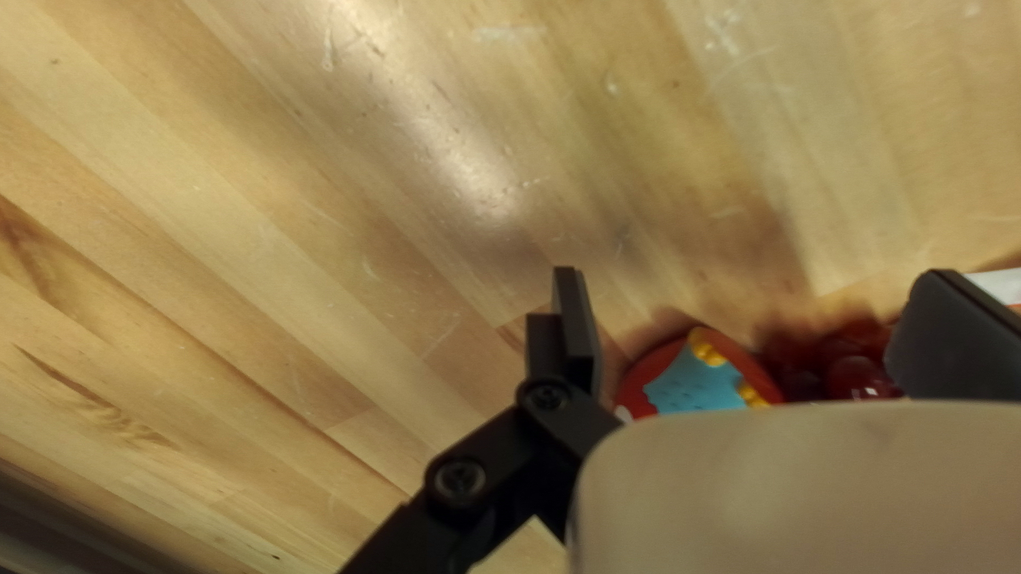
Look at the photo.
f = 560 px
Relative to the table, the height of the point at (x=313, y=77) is 0 inches.
